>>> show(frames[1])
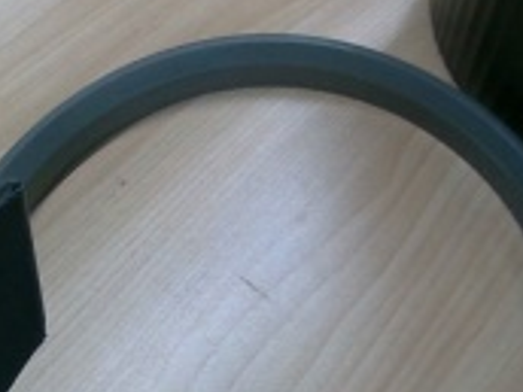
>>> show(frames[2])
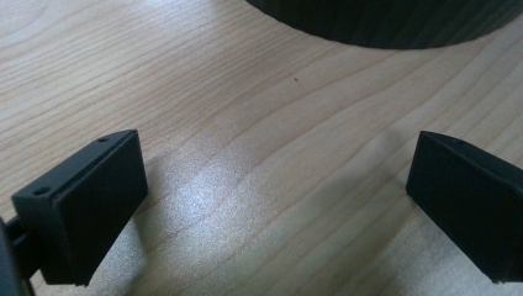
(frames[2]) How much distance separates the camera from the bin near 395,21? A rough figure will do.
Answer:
around 11 cm
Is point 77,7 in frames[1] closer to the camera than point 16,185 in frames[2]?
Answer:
no
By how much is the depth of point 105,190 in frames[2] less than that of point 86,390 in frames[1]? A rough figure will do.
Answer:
19 cm
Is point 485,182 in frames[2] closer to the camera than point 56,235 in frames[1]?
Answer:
yes
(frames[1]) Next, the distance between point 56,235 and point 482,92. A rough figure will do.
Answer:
around 19 cm
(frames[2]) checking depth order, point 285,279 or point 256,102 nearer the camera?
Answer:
point 285,279
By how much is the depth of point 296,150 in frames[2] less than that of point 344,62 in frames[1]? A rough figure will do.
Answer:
19 cm
